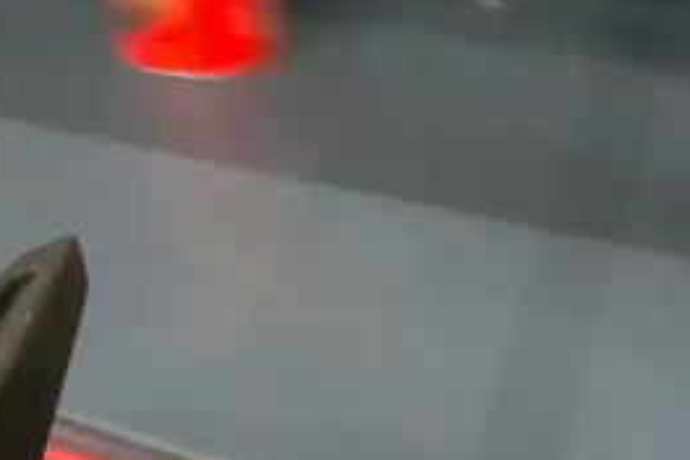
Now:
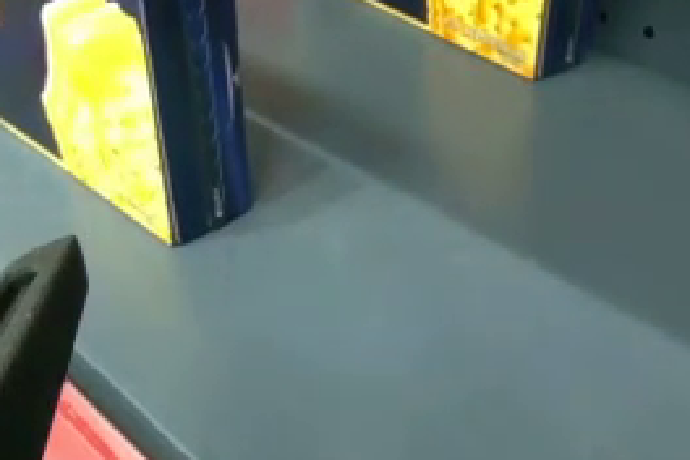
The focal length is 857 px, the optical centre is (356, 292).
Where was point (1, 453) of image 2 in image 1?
on the gripper
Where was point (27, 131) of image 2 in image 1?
out of view
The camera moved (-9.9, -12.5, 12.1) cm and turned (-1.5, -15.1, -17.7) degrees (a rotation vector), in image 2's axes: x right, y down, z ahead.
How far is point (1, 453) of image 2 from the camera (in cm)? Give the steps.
Match in image 1: it moves with the camera, so can't triangulate
Estimated depth ≈ 9.3 cm
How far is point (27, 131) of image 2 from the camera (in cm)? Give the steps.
Match in image 1: out of view, so can't triangulate
Estimated depth ≈ 33.4 cm
